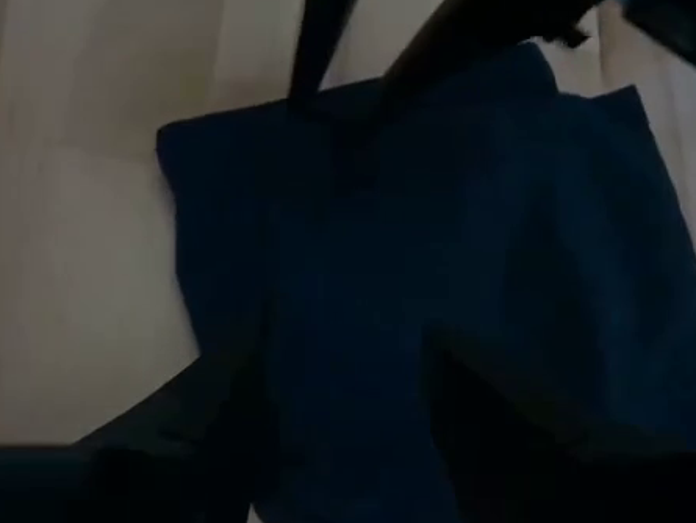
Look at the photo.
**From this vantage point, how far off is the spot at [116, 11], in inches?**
about 7.2 inches

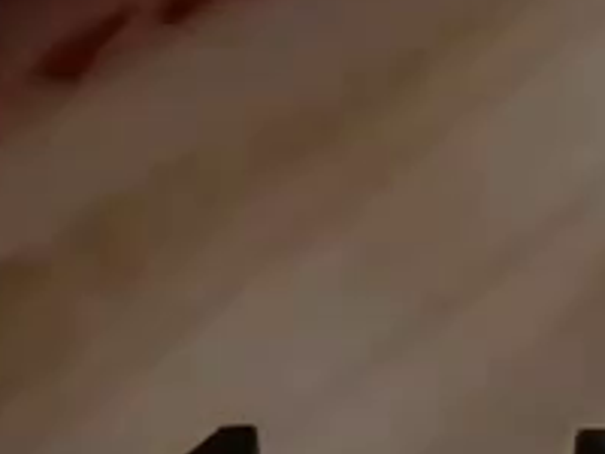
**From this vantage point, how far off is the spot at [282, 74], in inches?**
about 10.4 inches

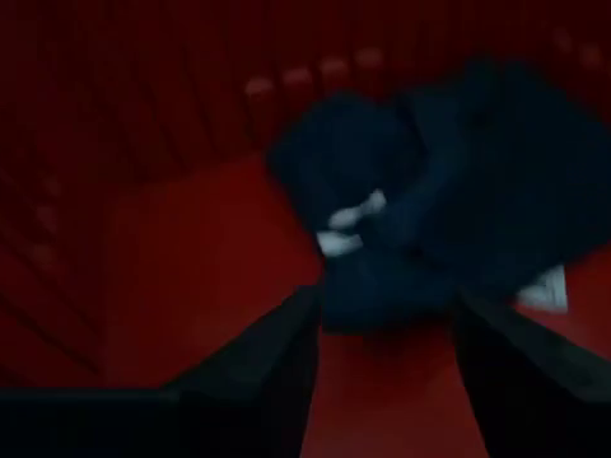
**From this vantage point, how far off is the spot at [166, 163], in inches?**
about 11.5 inches

